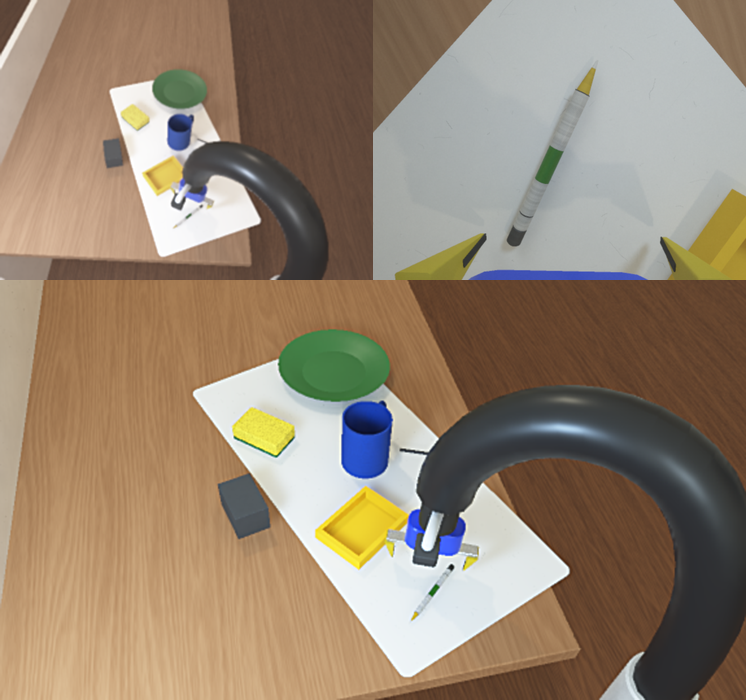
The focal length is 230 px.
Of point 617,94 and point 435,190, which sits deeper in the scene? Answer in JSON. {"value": "point 435,190"}
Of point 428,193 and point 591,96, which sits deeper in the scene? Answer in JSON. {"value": "point 428,193"}
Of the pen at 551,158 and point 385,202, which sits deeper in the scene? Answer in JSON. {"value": "point 385,202"}
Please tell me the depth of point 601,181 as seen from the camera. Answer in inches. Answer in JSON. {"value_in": 5.3}
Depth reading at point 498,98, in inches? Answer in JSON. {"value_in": 5.3}
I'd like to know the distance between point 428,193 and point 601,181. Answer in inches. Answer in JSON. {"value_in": 4.0}
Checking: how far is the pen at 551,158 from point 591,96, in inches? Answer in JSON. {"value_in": 1.6}
